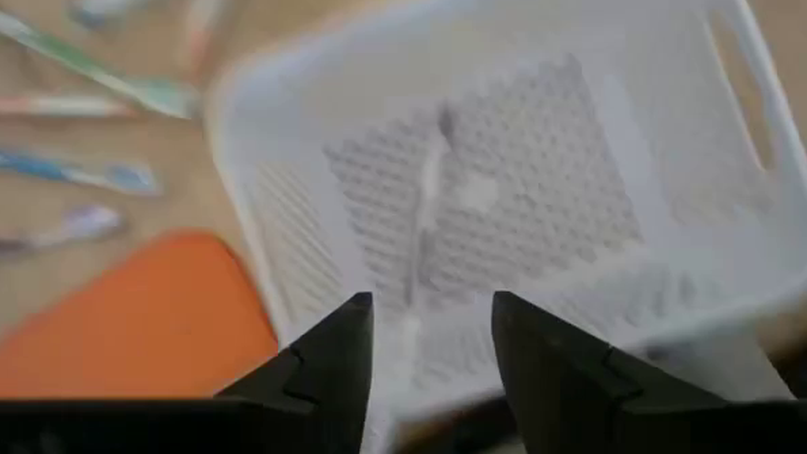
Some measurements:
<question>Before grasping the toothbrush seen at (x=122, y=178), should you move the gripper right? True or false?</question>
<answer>false</answer>
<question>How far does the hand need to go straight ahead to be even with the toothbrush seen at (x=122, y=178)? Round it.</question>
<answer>Close to 18cm.</answer>
